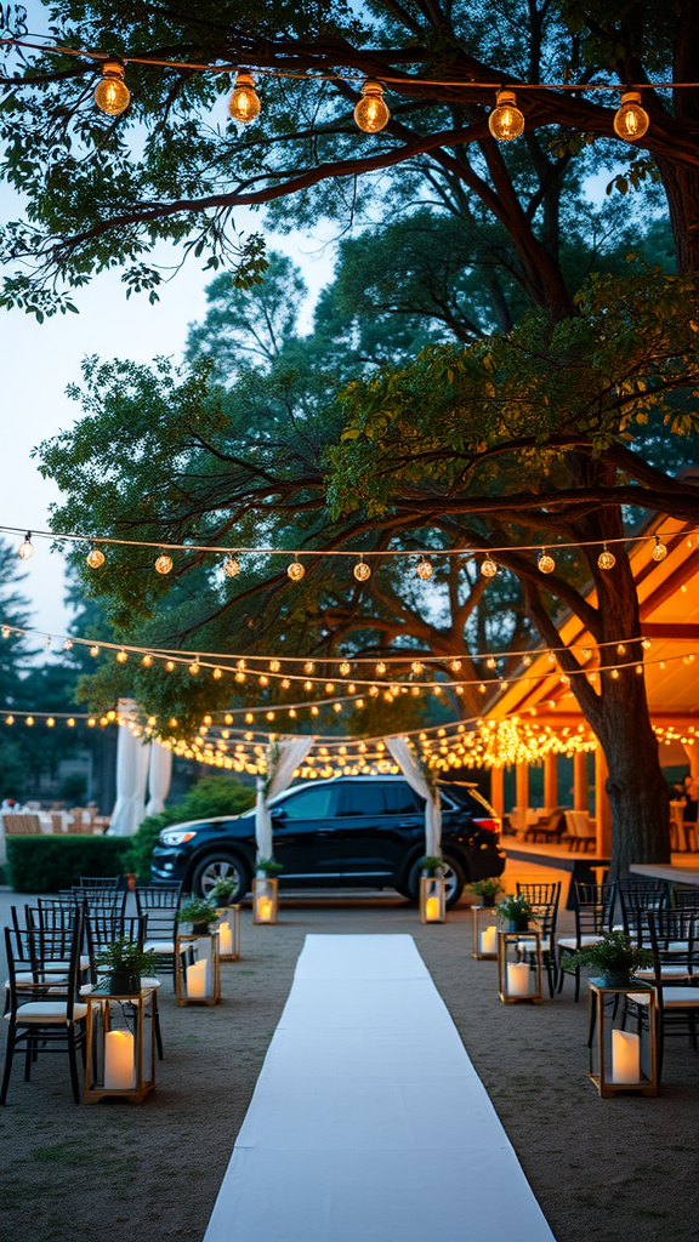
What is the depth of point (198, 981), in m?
9.328
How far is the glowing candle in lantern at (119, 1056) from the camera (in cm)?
643.0
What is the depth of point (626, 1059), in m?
6.594
